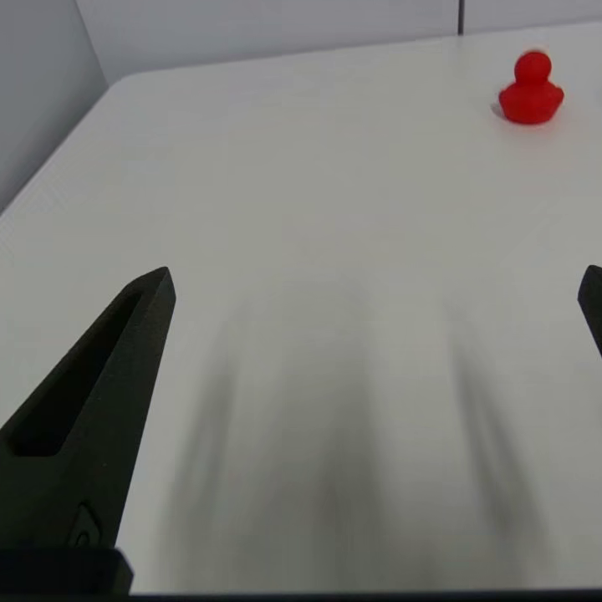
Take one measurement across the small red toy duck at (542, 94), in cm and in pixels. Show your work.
Real span ≈ 3.6 cm
Edge pixels: (515, 80), (559, 104)
Span in the image = √((559 - 515)² + (104 - 80)²) = 50 px
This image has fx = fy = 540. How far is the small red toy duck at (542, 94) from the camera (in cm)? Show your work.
Depth = focal length · real span / span in the image = 540 · 3.6 / 50 = 38.9 cm
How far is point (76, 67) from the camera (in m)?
0.540
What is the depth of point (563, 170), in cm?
34.3
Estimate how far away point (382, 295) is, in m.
0.274
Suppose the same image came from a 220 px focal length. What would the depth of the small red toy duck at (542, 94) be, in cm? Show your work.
Depth = focal length · real span / span in the image = 220 · 3.6 / 50 = 15.8 cm
